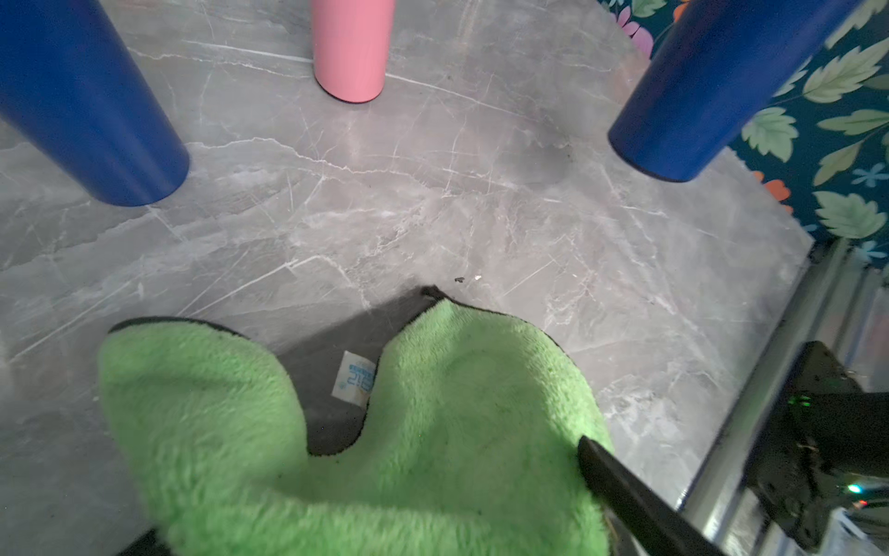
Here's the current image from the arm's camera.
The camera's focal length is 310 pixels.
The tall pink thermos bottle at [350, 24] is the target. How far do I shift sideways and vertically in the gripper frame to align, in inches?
2.3in to the left; 5.6in up
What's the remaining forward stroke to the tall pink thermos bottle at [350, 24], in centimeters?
22.6cm
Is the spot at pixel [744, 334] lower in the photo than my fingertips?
no
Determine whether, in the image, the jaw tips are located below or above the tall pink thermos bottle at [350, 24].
below
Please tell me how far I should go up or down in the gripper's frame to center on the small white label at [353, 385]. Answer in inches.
2.6in down
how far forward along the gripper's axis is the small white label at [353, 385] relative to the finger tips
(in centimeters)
9.6cm
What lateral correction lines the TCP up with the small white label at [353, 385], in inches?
2.0in to the left
